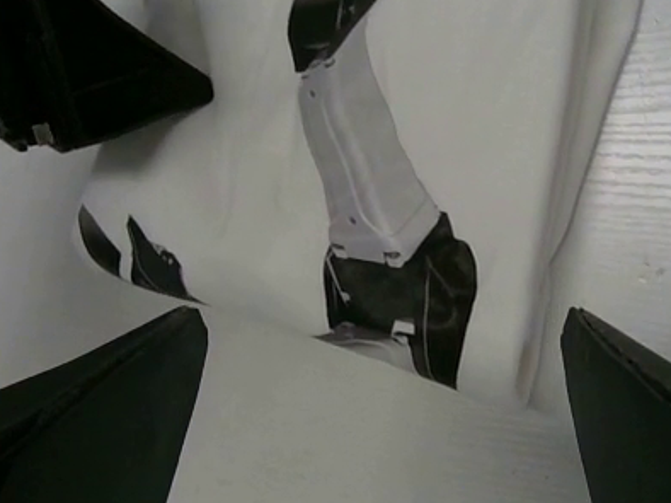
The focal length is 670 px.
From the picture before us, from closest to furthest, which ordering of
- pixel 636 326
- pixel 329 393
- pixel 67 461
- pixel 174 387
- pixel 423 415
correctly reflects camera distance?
1. pixel 67 461
2. pixel 174 387
3. pixel 636 326
4. pixel 423 415
5. pixel 329 393

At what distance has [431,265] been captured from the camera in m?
0.251

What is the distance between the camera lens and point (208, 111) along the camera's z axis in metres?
0.340

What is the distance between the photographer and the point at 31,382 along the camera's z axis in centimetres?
10.4

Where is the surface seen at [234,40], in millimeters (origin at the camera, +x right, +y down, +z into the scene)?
(-50, -105, 339)

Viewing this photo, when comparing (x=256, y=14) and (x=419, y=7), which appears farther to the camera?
(x=256, y=14)

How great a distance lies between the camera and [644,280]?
24.5cm

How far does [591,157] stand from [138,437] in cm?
20.6

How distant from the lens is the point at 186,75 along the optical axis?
334 mm

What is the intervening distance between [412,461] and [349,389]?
0.146 feet

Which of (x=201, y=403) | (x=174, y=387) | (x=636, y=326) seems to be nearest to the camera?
(x=174, y=387)

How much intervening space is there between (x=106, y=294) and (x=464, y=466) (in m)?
0.240

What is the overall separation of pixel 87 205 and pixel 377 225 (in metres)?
0.172

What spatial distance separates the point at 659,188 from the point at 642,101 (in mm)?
34

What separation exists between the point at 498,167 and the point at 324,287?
0.085 m

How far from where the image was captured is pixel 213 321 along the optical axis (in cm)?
36.7

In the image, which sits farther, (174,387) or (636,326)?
(636,326)

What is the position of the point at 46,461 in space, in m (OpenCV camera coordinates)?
(-0.037, 0.027, 0.091)

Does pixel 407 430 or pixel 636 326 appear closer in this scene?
pixel 636 326

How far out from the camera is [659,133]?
0.794ft

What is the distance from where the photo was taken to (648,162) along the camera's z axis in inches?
9.62

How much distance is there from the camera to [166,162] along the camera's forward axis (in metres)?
0.339

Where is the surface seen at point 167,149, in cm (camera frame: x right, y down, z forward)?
(-8.2, -5.1, 34.2)
